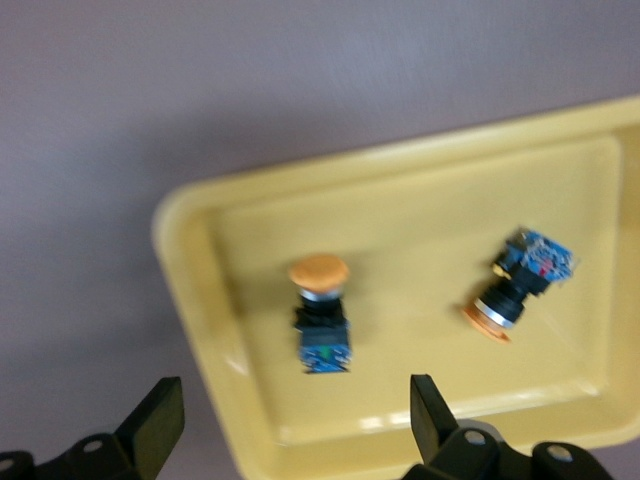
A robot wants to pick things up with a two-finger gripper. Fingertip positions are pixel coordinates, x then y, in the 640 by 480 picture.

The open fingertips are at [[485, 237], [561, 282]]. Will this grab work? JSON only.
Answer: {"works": true}

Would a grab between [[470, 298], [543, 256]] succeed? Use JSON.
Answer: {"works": false, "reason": "too_narrow"}

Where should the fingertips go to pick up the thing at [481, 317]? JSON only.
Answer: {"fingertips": [[484, 248], [526, 304]]}

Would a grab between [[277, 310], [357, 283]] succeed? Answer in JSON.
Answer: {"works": true}

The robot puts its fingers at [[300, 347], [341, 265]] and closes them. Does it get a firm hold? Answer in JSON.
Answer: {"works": false, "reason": "finger_hits_object"}

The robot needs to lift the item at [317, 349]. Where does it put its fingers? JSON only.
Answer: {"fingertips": [[279, 312], [361, 307]]}

